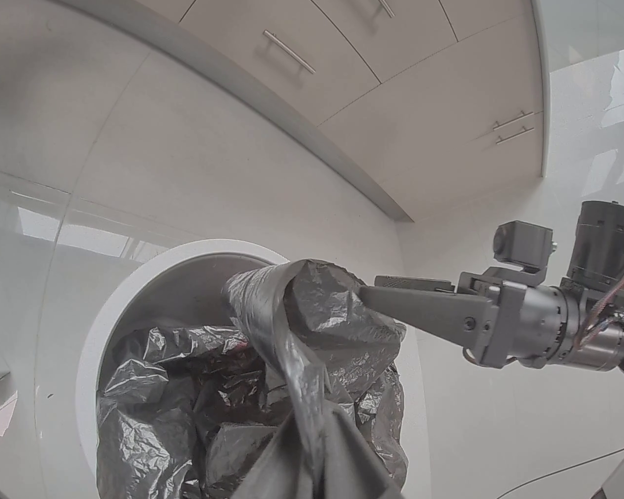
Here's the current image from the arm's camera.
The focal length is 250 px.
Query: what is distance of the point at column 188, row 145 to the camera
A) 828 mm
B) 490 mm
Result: B
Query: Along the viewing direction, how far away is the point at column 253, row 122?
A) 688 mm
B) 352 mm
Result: A
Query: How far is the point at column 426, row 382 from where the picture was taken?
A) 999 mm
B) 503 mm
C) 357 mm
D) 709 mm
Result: A
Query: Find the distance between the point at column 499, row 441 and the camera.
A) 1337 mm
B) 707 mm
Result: B
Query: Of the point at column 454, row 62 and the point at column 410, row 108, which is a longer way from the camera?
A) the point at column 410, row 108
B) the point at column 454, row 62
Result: A
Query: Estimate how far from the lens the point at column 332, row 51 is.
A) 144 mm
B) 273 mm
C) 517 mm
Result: C
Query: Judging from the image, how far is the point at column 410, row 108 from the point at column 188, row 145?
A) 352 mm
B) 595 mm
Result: B
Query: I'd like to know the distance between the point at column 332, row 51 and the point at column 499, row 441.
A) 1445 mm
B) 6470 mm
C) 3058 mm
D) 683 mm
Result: A
